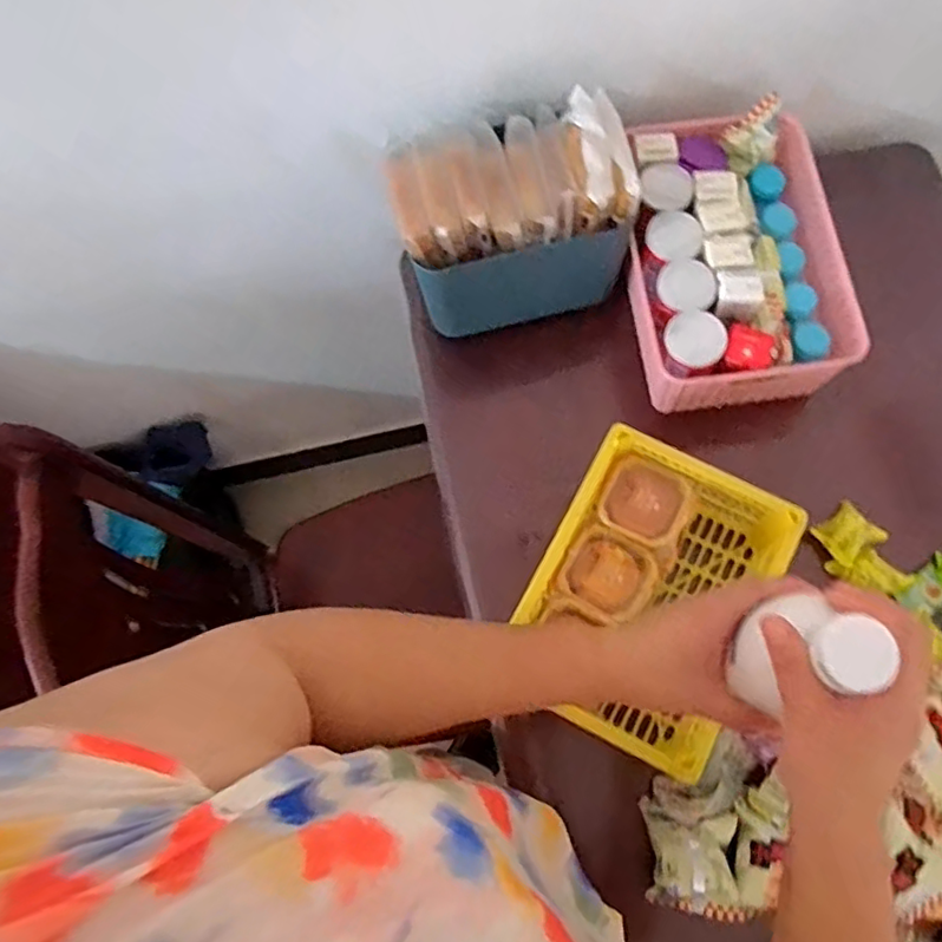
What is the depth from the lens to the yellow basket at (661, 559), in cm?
72.6
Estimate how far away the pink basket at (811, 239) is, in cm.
82.6
